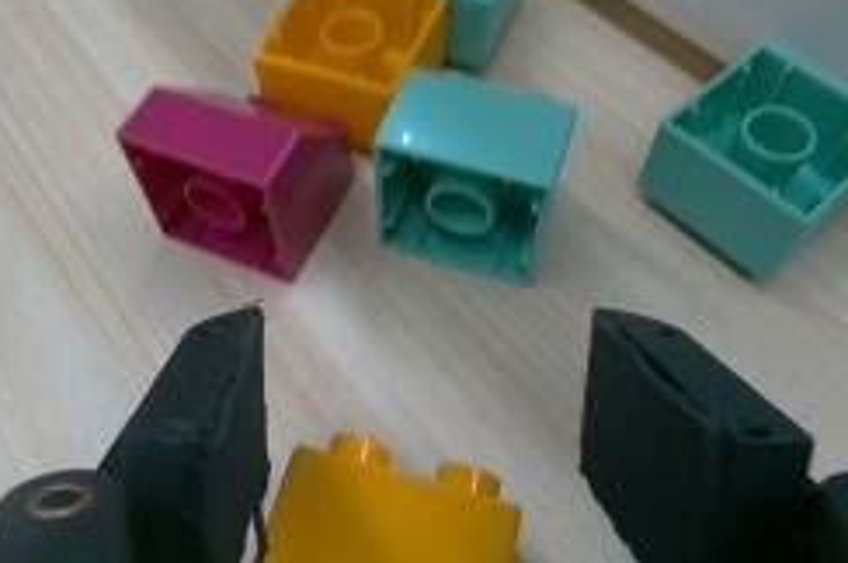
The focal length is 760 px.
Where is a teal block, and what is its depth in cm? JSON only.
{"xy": [470, 133], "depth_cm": 12.9}
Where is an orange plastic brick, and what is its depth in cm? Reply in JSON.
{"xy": [390, 561], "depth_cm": 9.4}
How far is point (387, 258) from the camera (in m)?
0.15
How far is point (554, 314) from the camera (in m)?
0.15
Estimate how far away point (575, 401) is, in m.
0.14
